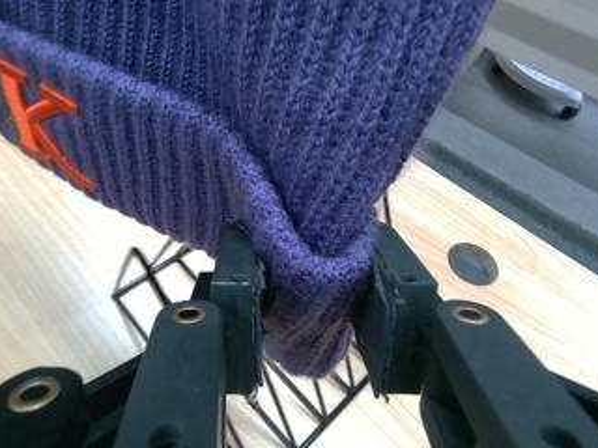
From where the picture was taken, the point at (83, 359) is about 30.0 cm away.
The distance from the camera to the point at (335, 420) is 30.0 cm.
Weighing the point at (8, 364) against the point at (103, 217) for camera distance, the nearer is the point at (8, 364).
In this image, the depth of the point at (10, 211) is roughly 37.2 cm.
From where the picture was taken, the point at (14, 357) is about 29.3 cm away.
